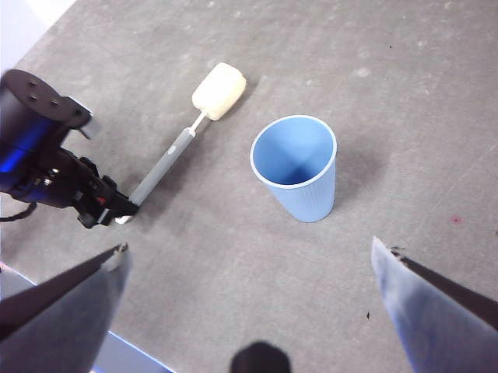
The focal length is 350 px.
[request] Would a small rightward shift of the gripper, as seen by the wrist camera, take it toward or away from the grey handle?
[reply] Away from.
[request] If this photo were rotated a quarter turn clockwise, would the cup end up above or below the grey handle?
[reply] Below.
